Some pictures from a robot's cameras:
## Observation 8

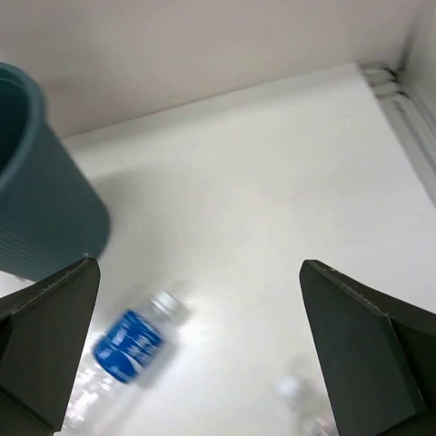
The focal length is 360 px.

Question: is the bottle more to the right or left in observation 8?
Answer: Left

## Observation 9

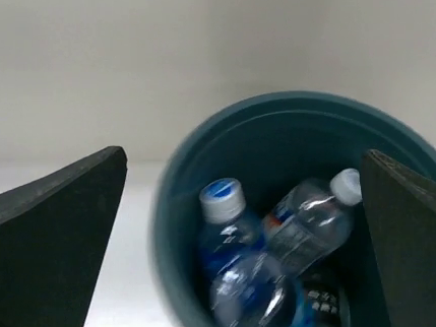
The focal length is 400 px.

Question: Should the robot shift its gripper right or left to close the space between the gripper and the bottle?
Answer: Right

